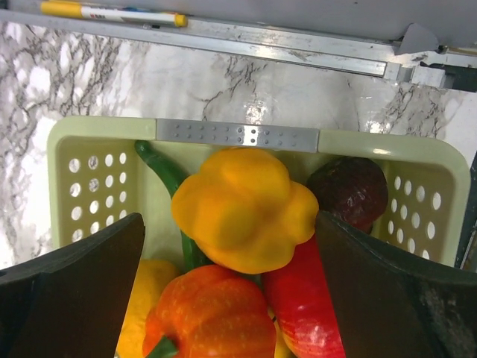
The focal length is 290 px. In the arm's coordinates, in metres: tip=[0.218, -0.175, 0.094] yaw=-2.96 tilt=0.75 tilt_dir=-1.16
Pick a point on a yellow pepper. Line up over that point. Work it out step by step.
Yellow pepper: pixel (242, 205)
Going straight down, the gripper lands at: (228, 219)
Gap right in the picture ~ 0.009 m
Gap up in the picture ~ 0.010 m
Picture right, in the arm's axes = (cos(yaw), sin(yaw)) = (cos(-2.96), sin(-2.96)) = (-0.984, -0.181)
Picture up, in the arm's axes = (-sin(yaw), cos(yaw)) = (0.181, -0.984)
Move = gap right * picture right + gap up * picture up = 0.009 * (-0.984, -0.181) + 0.010 * (0.181, -0.984) = (-0.007, -0.011) m
Goal = tip + move = (0.218, -0.175) + (-0.007, -0.011) = (0.211, -0.186) m
Distance to move = sqrt((-0.007)**2 + (-0.011)**2) = 0.013 m
Lined up before moving (within 0.02 m)? 0.013 < 0.02, so yes
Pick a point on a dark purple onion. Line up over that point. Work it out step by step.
Dark purple onion: pixel (350, 190)
Going straight down, the gripper lands at: (228, 219)
Gap right in the picture ~ 0.063 m
Gap up in the picture ~ 0.011 m
Picture right, in the arm's axes = (cos(yaw), sin(yaw)) = (cos(-2.96), sin(-2.96)) = (-0.984, -0.181)
Picture up, in the arm's axes = (-sin(yaw), cos(yaw)) = (0.181, -0.984)
Move = gap right * picture right + gap up * picture up = 0.063 * (-0.984, -0.181) + 0.011 * (0.181, -0.984) = (-0.060, -0.022) m
Goal = tip + move = (0.218, -0.175) + (-0.060, -0.022) = (0.158, -0.197) m
Distance to move = sqrt((-0.060)**2 + (-0.022)**2) = 0.064 m
Lined up before moving (within 0.02 m)? 0.064 >= 0.02, so no
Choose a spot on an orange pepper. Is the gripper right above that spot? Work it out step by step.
Orange pepper: pixel (212, 314)
Going straight down, the gripper lands at: (228, 219)
Gap right in the picture ~ -0.006 m
Gap up in the picture ~ -0.046 m
Picture right, in the arm's axes = (cos(yaw), sin(yaw)) = (cos(-2.96), sin(-2.96)) = (-0.984, -0.181)
Picture up, in the arm's axes = (-sin(yaw), cos(yaw)) = (0.181, -0.984)
Move = gap right * picture right + gap up * picture up = -0.006 * (-0.984, -0.181) + (-0.046) * (0.181, -0.984) = (-0.002, 0.046) m
Goal = tip + move = (0.218, -0.175) + (-0.002, 0.046) = (0.216, -0.129) m
Distance to move = sqrt((-0.002)**2 + 0.046**2) = 0.046 m
Lined up (within 0.02 m)? 0.046 >= 0.02, so no
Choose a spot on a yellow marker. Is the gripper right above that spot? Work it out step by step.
Yellow marker: pixel (112, 12)
Going straight down, the gripper lands at: (228, 219)
Gap right in the picture ~ -0.131 m
Gap up in the picture ~ 0.154 m
Picture right, in the arm's axes = (cos(yaw), sin(yaw)) = (cos(-2.96), sin(-2.96)) = (-0.984, -0.181)
Picture up, in the arm's axes = (-sin(yaw), cos(yaw)) = (0.181, -0.984)
Move = gap right * picture right + gap up * picture up = -0.131 * (-0.984, -0.181) + 0.154 * (0.181, -0.984) = (0.157, -0.128) m
Goal = tip + move = (0.218, -0.175) + (0.157, -0.128) = (0.375, -0.303) m
Distance to move = sqrt(0.157**2 + (-0.128)**2) = 0.203 m
Lined up (within 0.02 m)? 0.203 >= 0.02, so no
